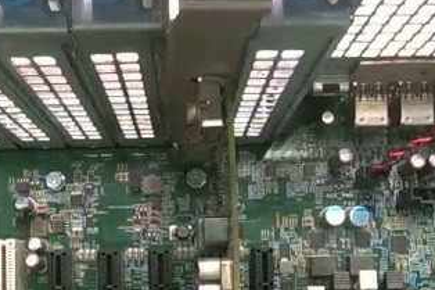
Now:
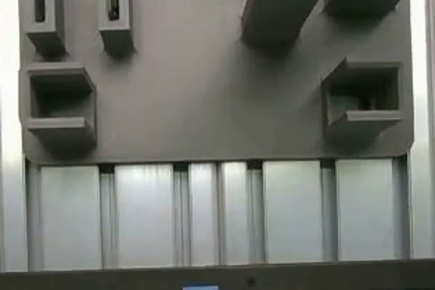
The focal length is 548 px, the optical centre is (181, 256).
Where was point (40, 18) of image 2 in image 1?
out of view
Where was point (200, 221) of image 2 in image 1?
hidden
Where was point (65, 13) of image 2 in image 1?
out of view
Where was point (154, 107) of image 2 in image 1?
out of view
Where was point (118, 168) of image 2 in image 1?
out of view
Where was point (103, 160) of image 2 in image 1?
out of view
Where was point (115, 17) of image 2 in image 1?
out of view
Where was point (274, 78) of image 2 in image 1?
out of view
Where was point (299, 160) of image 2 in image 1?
out of view
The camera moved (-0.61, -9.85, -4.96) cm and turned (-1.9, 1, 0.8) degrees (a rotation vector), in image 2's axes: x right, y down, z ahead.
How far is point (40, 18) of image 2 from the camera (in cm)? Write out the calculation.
Match in image 1: out of view, so can't triangulate
Depth ≈ 27.4 cm
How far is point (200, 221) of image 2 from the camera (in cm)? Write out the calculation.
Match in image 1: hidden, so can't triangulate
Depth ≈ 29.9 cm
